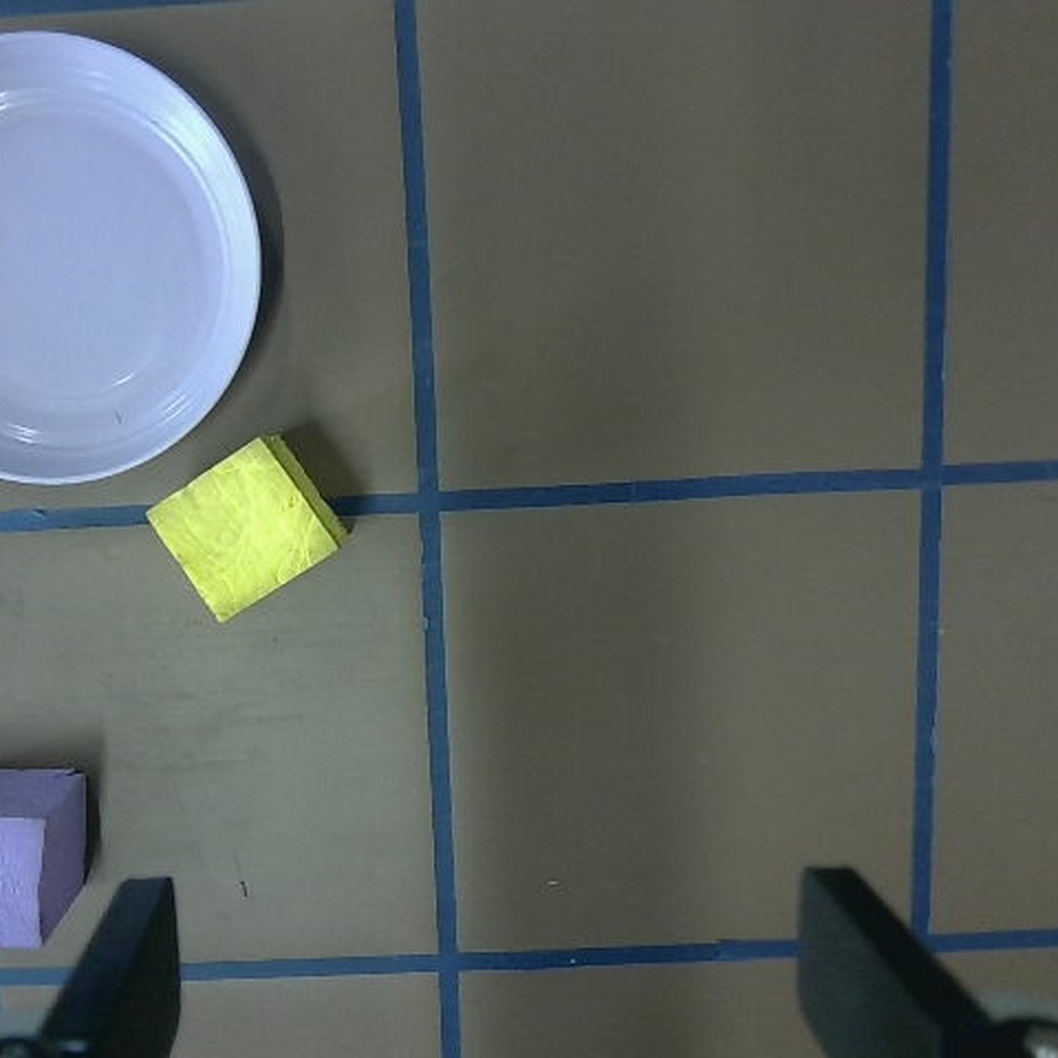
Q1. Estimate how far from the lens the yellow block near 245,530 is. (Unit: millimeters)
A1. About 439 mm.

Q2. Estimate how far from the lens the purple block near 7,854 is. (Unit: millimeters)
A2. About 459 mm.

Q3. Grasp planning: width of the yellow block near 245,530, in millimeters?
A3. About 69 mm.

